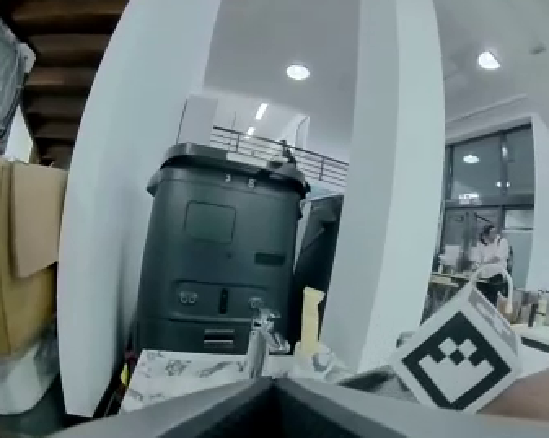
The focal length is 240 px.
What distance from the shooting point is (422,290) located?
0.648 meters

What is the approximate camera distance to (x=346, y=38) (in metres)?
4.479

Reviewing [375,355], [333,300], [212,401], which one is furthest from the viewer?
[333,300]

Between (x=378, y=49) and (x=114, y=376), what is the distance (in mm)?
1640

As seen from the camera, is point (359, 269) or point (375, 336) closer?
point (375, 336)

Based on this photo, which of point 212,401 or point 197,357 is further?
point 197,357

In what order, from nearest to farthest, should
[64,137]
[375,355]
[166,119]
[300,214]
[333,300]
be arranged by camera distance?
[375,355], [333,300], [300,214], [166,119], [64,137]

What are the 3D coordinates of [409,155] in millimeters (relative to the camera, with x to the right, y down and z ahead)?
(375, -187, 644)

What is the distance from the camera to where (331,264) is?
1.125 meters

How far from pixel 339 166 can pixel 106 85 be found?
23.548 feet

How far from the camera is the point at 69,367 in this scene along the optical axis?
1.769ft

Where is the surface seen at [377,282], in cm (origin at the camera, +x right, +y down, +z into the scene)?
(26.9, 16.0, 59.8)

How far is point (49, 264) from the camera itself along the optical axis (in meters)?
0.521

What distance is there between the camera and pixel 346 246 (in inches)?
30.20

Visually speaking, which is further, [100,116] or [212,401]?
[100,116]

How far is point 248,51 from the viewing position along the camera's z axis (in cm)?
499.8

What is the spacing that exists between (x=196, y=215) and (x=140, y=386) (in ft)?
1.791

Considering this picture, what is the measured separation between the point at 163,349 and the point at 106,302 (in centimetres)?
27.9

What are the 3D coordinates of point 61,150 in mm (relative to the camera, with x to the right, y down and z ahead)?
(-2128, -771, 2026)

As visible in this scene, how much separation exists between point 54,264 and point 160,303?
35.0 centimetres

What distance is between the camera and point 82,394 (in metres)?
0.542

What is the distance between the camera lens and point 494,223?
464.6cm

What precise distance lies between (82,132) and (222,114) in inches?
250.80
